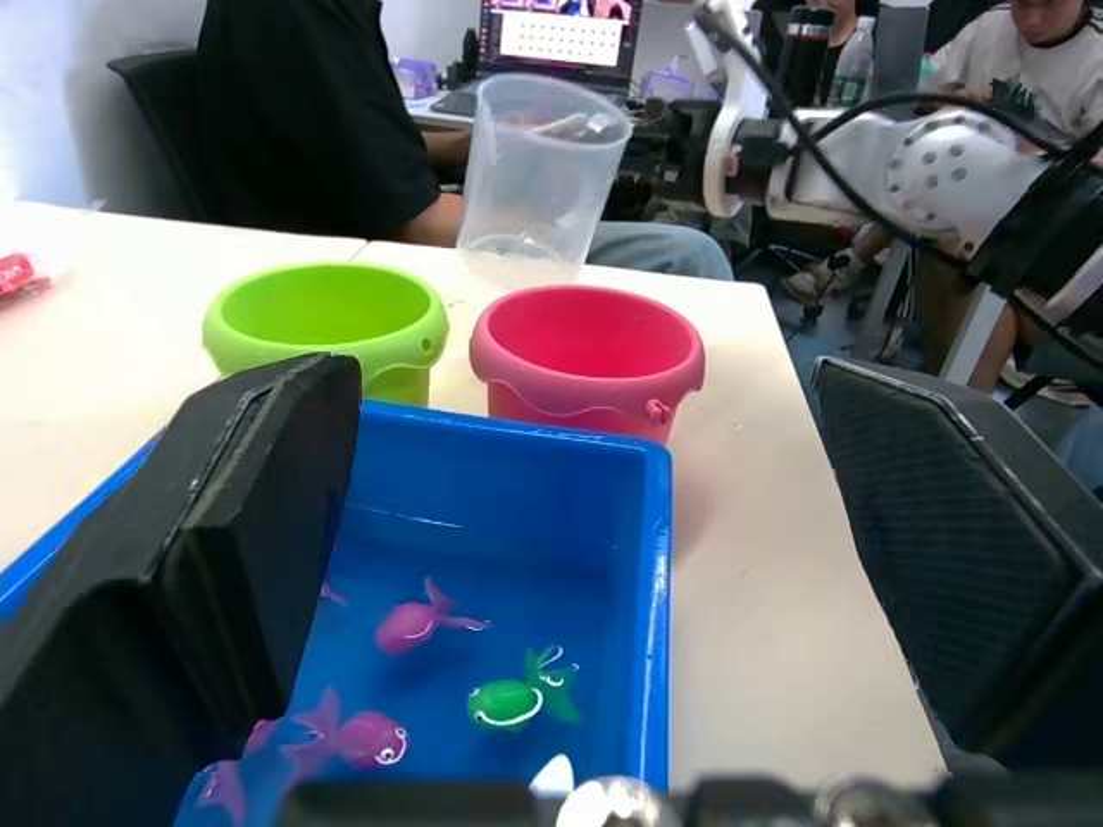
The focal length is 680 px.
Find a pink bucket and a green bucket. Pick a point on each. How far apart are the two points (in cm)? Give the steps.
Pink bucket: pixel (626, 354), depth: about 35.4 cm
Green bucket: pixel (285, 317), depth: about 35.9 cm
Difference across the image: about 18.1 cm
Depth difference = 35.9 - 35.4 = 0.5 cm
Distance = sqrt(difference across the image^2 + depth difference^2) = sqrt(18.1^2 + 0.5^2) = 18.1 cm
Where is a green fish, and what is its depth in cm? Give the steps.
Location: (504, 705)
Edges: (469, 696), (570, 684)
Apparent size = sqrt((570 - 469)^2 + (696 - 684)^2) = 102 px
Physical size: about 3.6 cm
Distance = focal length * physical size / apparent size = 680 * 3.6 / 102 = 24.0 cm
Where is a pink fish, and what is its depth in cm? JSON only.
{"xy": [411, 624], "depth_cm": 24.9}
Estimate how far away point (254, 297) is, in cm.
34.3
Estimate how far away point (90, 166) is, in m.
0.802
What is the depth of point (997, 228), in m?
0.306
